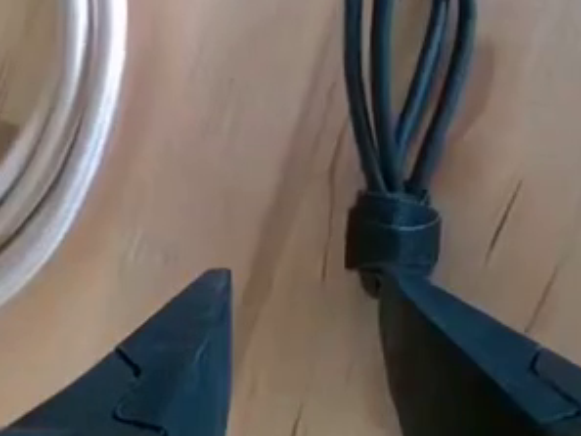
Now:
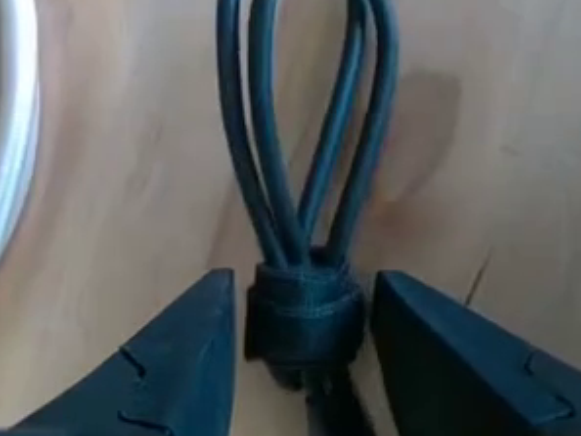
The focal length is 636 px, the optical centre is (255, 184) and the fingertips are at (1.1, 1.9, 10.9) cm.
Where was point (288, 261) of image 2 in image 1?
[387, 187]
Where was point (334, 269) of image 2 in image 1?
[419, 198]
